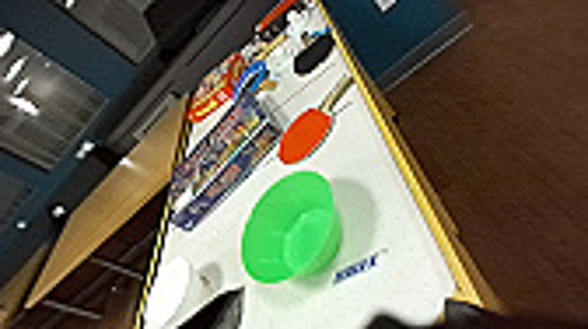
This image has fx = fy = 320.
Am I right that the green bowl is wider than 12 inches?
nope

need distance the handle at (x=344, y=82) to the green bowl at (x=292, y=239)
Report lengths in inches.
~14.8 inches

How far back from the lens is the green bowl (inches)?
~23.1 inches

What depth does the camera see the handle at (x=344, y=82) at (inches)?
~28.6 inches

